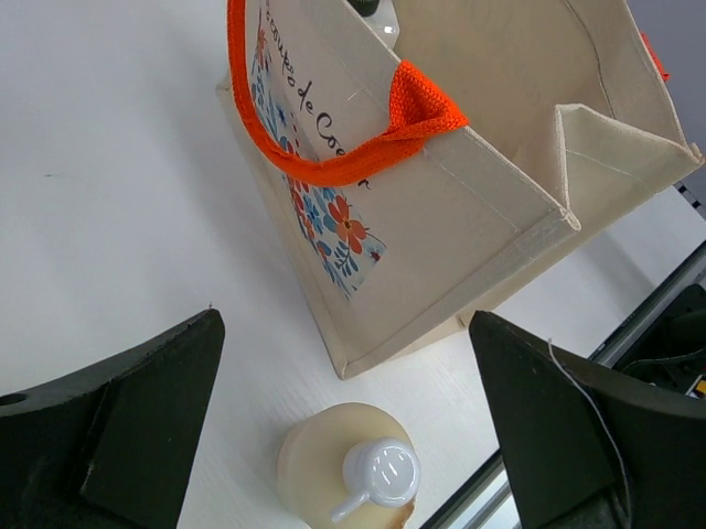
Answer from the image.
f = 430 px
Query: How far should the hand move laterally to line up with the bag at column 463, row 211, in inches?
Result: Right 2.0 in
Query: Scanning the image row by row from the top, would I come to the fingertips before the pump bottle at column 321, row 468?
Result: Yes
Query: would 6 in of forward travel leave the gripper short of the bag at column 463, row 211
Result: No
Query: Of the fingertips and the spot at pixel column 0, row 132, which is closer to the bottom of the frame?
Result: The fingertips
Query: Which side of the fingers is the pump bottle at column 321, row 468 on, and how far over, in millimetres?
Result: Left 16 mm
